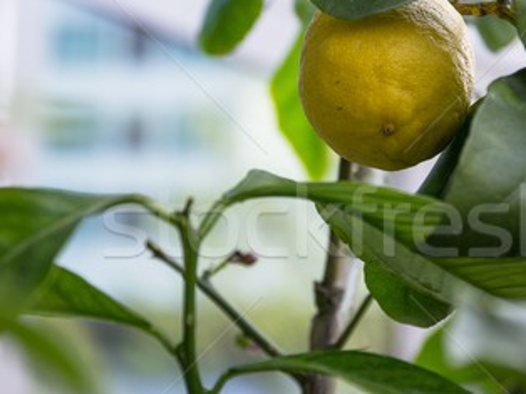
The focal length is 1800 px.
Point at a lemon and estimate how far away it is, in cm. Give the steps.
Position in the image: (387, 82)
Edge pixels: (307, 116), (471, 47)
Span in the image = sqrt((471 - 307)**2 + (116 - 47)**2) = 178 px
Actual span ~ 6.3 cm
Distance from the camera = focal length * actual span / span in the image = 1800 * 6.3 / 178 = 63.7 cm
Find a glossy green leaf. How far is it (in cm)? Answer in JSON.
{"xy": [417, 230], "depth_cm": 57.2}
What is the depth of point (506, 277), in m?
0.587
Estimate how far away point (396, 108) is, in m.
0.625
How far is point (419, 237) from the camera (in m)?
0.572
